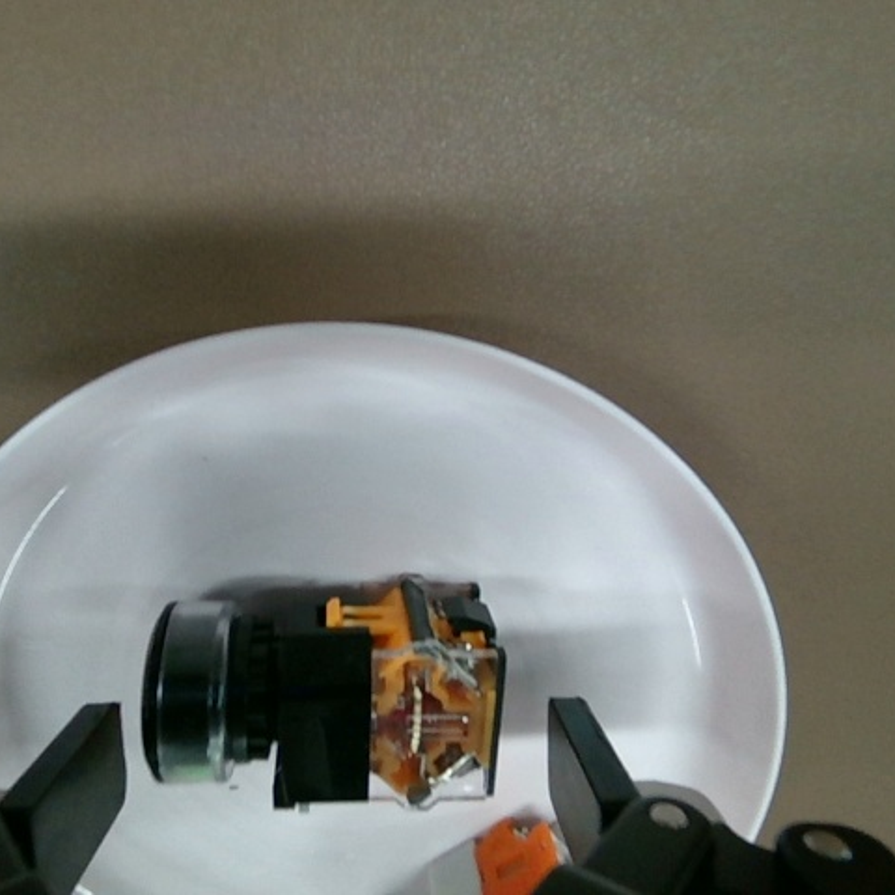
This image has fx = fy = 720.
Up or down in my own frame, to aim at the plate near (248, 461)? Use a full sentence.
In my own camera frame, to point at the plate I have to go up.
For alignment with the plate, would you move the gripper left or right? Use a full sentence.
In this image, the plate sits on the gripper's left.
